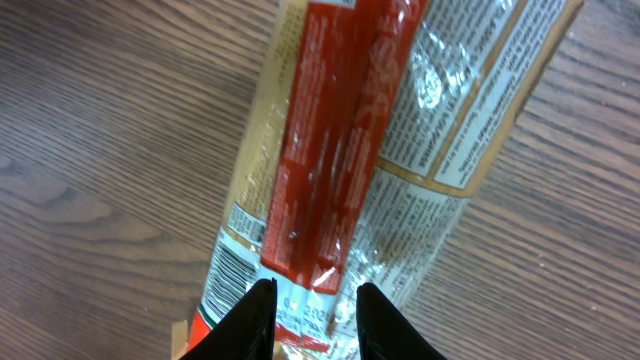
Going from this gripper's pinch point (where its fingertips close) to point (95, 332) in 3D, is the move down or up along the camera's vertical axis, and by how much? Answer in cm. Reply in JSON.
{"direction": "down", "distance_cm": 6.6}

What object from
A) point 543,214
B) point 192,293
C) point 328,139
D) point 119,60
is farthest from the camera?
point 192,293

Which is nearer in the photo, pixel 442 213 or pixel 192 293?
pixel 442 213

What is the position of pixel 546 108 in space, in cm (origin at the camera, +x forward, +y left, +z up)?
(11.3, -8.0, 2.5)

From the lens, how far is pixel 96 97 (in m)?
0.16

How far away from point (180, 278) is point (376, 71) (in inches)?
6.12

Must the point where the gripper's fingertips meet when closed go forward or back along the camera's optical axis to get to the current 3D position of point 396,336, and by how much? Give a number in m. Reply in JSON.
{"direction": "back", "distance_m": 0.033}

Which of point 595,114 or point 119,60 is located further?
point 119,60

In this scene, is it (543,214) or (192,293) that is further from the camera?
(192,293)

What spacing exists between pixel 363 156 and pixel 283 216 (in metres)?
0.03

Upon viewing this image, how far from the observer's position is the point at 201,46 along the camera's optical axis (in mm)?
137

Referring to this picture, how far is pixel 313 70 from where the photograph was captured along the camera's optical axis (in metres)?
0.09

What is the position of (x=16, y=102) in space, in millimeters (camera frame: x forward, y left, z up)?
(169, 158, 40)

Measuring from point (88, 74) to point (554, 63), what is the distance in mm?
195

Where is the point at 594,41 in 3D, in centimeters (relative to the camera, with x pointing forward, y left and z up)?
(10.4, -9.0, 4.4)

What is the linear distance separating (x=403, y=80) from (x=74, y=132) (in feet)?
0.55

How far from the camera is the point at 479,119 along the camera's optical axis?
0.09 meters

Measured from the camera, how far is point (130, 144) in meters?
0.16

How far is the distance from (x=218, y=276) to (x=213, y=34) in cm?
9.9

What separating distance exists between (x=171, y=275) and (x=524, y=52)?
186 mm

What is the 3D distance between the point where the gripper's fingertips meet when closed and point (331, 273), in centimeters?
1.2

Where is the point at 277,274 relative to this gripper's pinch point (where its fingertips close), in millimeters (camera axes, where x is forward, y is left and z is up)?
(16, 13, 2)

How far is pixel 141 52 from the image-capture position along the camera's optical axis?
0.472ft

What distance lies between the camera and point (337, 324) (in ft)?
0.37

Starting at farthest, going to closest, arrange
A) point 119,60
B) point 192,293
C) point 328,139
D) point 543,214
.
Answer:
1. point 192,293
2. point 119,60
3. point 543,214
4. point 328,139

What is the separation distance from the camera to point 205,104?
0.14 meters

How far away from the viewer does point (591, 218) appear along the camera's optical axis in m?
0.12
